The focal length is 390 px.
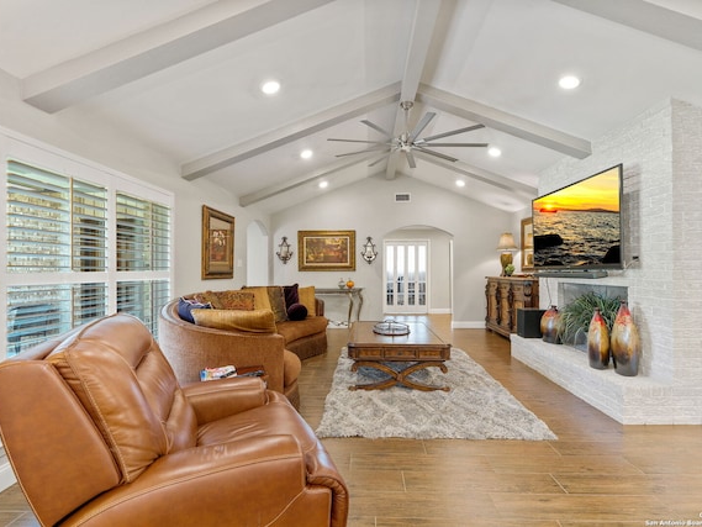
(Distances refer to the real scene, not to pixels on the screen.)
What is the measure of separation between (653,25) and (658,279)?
1807 millimetres

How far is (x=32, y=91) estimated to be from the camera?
7.23 feet

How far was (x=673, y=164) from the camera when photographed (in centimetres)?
287

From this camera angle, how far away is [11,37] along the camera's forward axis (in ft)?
6.37

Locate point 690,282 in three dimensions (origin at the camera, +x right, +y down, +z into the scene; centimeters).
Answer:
(252, 14, 285)

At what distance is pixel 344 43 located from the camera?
10.1ft

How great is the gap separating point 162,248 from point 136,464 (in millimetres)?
3148

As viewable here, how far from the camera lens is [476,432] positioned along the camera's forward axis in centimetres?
268

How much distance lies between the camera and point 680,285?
2.85 meters

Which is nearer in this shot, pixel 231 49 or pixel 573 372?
pixel 231 49

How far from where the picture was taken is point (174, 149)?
3.86m

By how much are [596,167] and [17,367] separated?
14.7 ft

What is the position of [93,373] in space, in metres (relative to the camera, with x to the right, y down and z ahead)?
(-0.72, 0.31, 1.09)

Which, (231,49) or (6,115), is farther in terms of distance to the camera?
(231,49)

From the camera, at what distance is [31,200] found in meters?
2.27

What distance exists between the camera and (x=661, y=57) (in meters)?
2.57

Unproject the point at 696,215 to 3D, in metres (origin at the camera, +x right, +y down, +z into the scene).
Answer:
(2.57, -0.36, 2.85)

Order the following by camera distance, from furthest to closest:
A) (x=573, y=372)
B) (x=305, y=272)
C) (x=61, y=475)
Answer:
(x=305, y=272) > (x=573, y=372) > (x=61, y=475)

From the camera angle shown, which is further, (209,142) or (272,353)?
(209,142)

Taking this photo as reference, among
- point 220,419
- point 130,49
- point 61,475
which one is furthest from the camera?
point 130,49

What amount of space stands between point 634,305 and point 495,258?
4271 mm

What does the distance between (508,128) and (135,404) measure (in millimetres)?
4112

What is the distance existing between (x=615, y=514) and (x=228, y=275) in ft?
16.2
